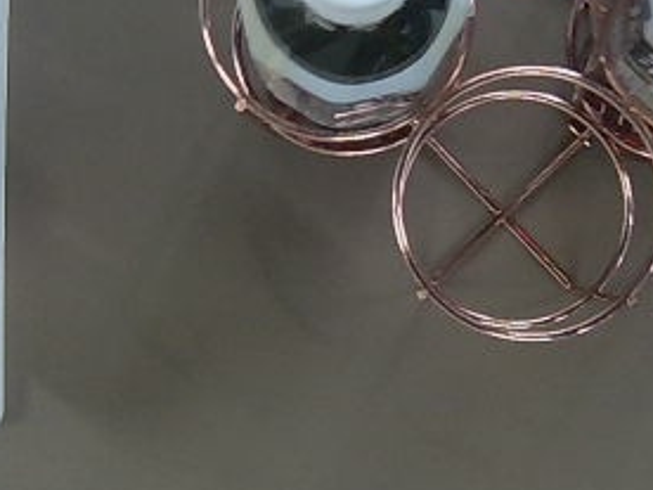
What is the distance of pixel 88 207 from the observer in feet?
1.609

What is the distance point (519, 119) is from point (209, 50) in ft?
0.449

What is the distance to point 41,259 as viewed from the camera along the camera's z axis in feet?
1.620

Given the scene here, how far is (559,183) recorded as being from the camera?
0.462m

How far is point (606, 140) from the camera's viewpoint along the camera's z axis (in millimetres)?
454

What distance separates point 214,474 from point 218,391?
37 millimetres

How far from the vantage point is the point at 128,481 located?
1.611 ft

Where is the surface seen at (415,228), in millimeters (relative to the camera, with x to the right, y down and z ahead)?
(38, -7, 471)

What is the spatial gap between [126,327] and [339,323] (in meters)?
0.094

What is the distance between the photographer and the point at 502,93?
461 mm

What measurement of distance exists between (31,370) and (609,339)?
0.828 feet

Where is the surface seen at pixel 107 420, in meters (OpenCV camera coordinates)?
(-0.096, 0.077, 0.491)

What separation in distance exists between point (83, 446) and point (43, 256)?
0.085m

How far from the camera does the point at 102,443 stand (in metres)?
0.492

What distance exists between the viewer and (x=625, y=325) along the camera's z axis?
0.460 m

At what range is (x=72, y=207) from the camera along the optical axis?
491 mm

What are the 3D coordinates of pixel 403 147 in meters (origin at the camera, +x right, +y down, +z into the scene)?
(0.033, -0.041, 0.467)

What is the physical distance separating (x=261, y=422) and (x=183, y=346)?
1.88 inches
